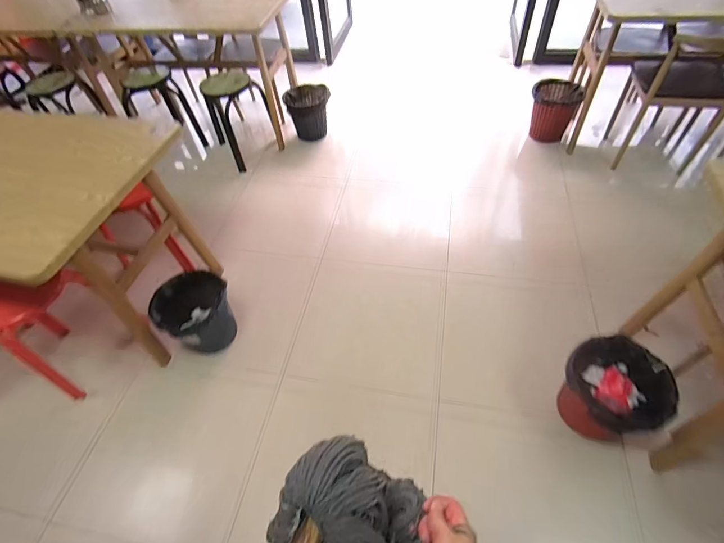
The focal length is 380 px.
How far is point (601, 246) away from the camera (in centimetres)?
148.2

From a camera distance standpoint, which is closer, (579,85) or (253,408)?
(253,408)

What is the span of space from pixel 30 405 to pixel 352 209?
1.52 meters

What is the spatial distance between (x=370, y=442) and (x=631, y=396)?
795mm

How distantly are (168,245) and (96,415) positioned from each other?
66.5 cm

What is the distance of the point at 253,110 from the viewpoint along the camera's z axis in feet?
8.35

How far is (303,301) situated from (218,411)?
0.51 metres

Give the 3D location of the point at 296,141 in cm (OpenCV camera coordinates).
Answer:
(-38.2, -75.9, 219.6)

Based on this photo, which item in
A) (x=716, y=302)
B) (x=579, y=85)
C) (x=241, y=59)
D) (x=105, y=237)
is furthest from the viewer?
(x=241, y=59)

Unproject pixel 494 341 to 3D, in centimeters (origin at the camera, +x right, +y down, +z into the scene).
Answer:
(47.4, 24.9, 134.2)

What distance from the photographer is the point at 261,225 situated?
1.87 metres

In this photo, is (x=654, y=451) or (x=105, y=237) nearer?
(x=654, y=451)

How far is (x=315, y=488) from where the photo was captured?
0.39m

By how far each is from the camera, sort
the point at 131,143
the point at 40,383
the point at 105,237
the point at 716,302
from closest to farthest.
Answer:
the point at 716,302 < the point at 131,143 < the point at 40,383 < the point at 105,237

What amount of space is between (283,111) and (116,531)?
2003 mm

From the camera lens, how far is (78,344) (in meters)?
1.50

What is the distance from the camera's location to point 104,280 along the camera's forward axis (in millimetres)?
1164

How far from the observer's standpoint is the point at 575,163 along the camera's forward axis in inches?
74.12

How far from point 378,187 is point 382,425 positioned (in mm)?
1380

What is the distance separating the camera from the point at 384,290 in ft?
5.25

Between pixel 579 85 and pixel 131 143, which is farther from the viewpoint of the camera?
pixel 579 85

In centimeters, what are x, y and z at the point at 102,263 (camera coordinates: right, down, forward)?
(-110.5, -3.2, 160.1)

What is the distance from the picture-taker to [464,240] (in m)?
1.72
